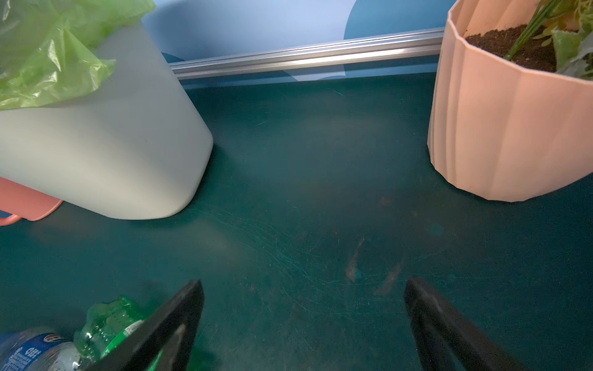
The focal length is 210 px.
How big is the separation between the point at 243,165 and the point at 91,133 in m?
0.222

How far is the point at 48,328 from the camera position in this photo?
31.8 cm

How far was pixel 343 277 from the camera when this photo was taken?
267mm

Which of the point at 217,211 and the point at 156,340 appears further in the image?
the point at 217,211

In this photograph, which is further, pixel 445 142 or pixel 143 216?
pixel 143 216

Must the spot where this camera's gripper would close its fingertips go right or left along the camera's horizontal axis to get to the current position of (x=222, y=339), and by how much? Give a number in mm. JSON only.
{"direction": "left", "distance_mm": 92}

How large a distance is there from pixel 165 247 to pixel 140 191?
0.340 ft

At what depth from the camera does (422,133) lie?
0.358 metres

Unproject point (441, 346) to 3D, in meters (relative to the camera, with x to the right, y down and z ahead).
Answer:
(0.054, 0.061, 0.078)

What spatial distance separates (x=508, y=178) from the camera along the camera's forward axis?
0.743 ft

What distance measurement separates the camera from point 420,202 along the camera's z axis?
0.974ft

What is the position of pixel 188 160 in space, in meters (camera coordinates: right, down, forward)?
(-0.190, -0.016, 0.365)

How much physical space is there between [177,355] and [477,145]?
0.943 ft

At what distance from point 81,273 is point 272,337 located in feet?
1.182

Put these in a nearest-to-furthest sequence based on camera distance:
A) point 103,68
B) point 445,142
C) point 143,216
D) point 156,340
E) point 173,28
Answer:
1. point 156,340
2. point 103,68
3. point 445,142
4. point 143,216
5. point 173,28

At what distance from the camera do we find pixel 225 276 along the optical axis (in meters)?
0.301

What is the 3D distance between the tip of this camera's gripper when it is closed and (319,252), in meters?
0.206

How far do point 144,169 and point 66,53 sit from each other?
0.142m

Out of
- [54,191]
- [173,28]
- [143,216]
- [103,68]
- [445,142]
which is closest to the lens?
[103,68]

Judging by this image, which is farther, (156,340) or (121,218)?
(121,218)

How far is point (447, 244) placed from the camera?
0.261 m

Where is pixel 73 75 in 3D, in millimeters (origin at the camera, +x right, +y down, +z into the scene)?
(-209, -82, 193)

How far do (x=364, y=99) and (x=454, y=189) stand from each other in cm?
23.2

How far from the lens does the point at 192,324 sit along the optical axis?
8.9cm

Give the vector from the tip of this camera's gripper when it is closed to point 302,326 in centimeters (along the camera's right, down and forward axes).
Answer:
(0.7, 12.3, 15.5)

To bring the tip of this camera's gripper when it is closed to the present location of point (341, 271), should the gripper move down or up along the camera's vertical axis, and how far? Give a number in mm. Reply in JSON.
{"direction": "down", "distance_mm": 72}

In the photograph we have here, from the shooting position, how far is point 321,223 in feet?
1.025
